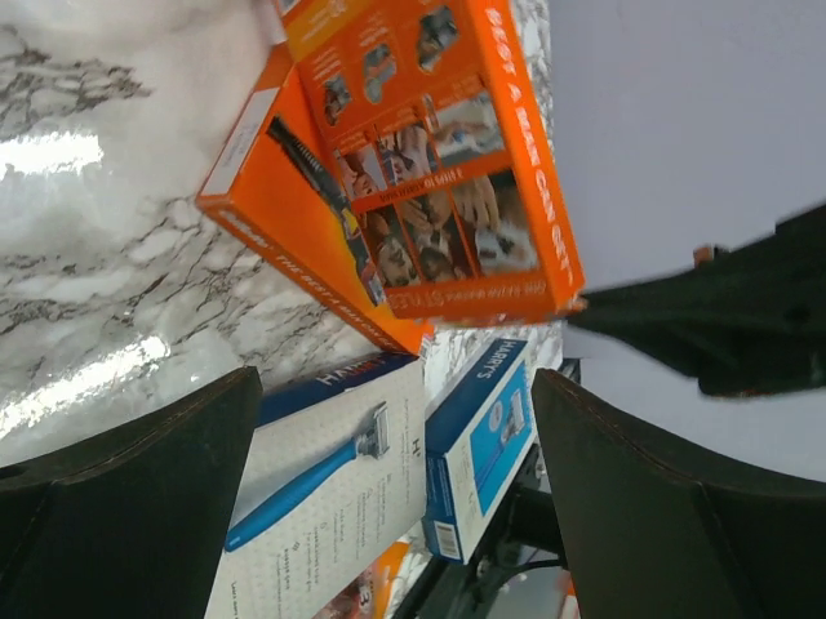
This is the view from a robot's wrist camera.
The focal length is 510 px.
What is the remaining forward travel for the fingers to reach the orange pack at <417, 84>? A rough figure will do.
0.12 meters
